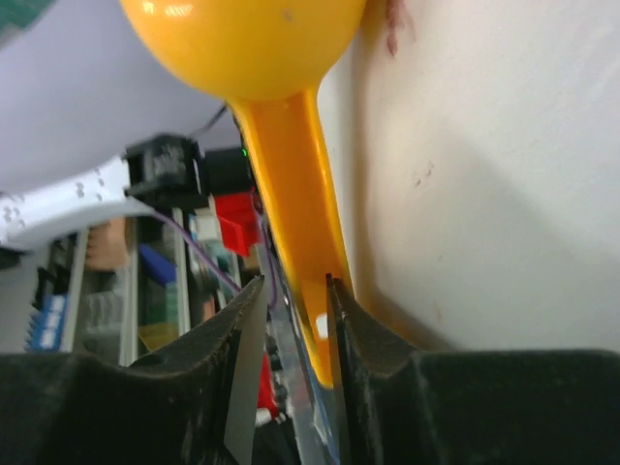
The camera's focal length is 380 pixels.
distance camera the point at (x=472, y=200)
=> Roughly 0.071 m.
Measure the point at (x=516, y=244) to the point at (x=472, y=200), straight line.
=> Roughly 0.013 m.
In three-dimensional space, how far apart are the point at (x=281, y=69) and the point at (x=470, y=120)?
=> Roughly 0.047 m.
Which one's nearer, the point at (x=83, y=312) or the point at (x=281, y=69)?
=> The point at (x=281, y=69).
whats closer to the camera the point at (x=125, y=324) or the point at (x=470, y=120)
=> The point at (x=470, y=120).
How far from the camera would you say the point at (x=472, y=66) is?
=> Roughly 0.063 m.
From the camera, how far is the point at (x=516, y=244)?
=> Roughly 0.061 m.
